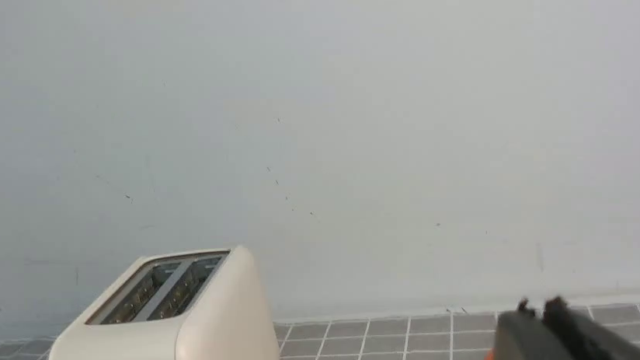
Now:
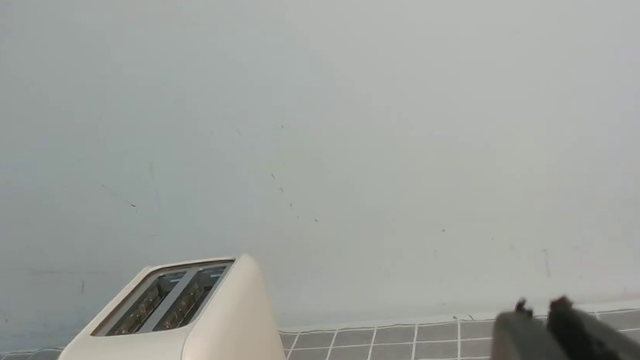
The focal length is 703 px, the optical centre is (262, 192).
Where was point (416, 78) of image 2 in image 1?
[413, 71]
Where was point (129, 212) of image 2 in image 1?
[124, 202]
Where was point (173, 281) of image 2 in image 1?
[168, 271]
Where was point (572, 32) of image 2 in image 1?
[569, 26]
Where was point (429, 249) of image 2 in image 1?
[424, 242]
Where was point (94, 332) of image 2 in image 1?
[88, 321]
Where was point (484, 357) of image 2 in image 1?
[476, 349]
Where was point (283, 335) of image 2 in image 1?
[277, 326]
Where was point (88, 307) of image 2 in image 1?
[82, 297]
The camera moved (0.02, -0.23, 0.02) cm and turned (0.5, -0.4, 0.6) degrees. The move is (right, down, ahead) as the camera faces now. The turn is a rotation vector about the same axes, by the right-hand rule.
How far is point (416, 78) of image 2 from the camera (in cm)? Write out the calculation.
Same point in image 1: (413, 71)
Lens distortion: small
Corrected for the turn = (413, 71) rotated by (-0.5, 0.4, -0.6) degrees = (417, 76)
Shift in y = 76 - 78 = -2 px, too small to triangulate
Depth ≈ 75.9 cm
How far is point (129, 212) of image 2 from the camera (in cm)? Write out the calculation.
Same point in image 1: (124, 202)
Lens distortion: small
Corrected for the turn = (124, 202) rotated by (-0.5, 0.4, -0.6) degrees = (129, 210)
Shift in y = 210 - 212 = -2 px, too small to triangulate
Depth ≈ 89.3 cm
